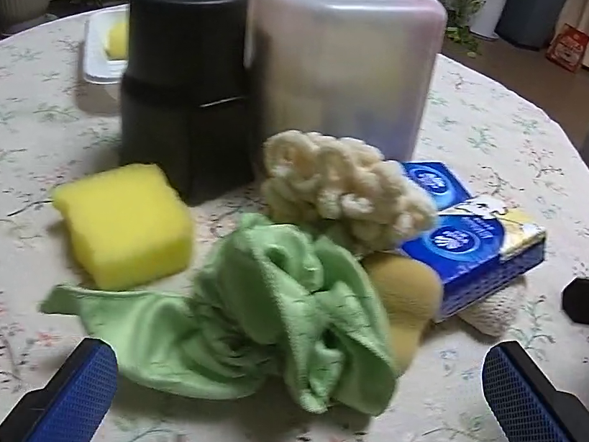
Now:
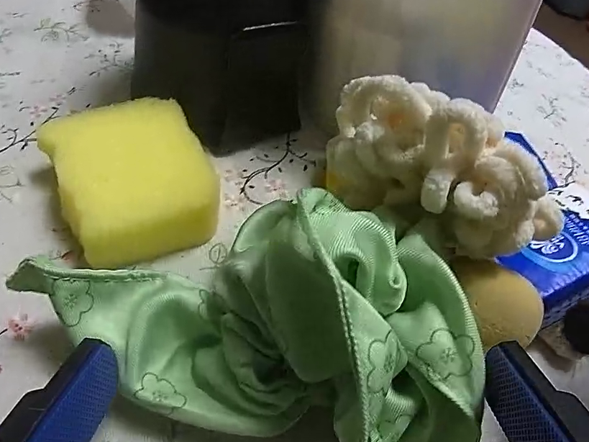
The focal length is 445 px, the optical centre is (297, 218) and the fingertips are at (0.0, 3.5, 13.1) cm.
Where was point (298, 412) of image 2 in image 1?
[261, 374]
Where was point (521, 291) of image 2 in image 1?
[420, 274]
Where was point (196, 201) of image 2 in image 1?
[176, 237]
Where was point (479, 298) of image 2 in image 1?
[385, 278]
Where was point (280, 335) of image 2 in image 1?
[237, 311]
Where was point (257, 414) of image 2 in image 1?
[231, 378]
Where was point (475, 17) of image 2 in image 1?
[379, 75]
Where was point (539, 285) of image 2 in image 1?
[443, 272]
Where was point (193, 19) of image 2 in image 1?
[164, 101]
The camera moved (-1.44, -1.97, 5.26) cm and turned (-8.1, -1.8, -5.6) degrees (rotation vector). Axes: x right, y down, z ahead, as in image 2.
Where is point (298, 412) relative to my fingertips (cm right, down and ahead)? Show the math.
In image 1: (261, 374)
Lens distortion: noticeable, but triangulation still works here
Corrected for the turn = (261, 374) rotated by (8.1, 1.8, 5.6) degrees = (265, 303)
Disparity in y = 303 - 412 = -109 px
Pixels from centre = 303 - 218 = 85 px
Depth = (focal length * move down - pixels from centre * move ahead) / disparity = (445 * (-1.97) - 85 * 5.26) / (-109) = (-876.65 - 447.1) / (-109) = -1323.75 / (-109) = 12.1 cm
Right of the camera: about 0.0 cm
Down from the camera: about 5.6 cm
Offset = (right, down, depth) - fingertips = (0.0, 5.6, 12.1) - (0.0, 3.5, 13.1) = (0.0, 2.1, -1.0) cm
Would the fingertips close on that exact spot? no
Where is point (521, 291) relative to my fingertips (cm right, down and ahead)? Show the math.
In image 1: (420, 274)
Lens distortion: too large to triangulate
Estimated depth: about 12.3 cm
Right of the camera: about 6.9 cm
Down from the camera: about 2.3 cm
Offset = (right, down, depth) - fingertips = (6.9, 2.3, 12.3) - (0.0, 3.5, 13.1) = (6.9, -1.2, -0.8) cm
Would the fingertips close on that exact spot? no
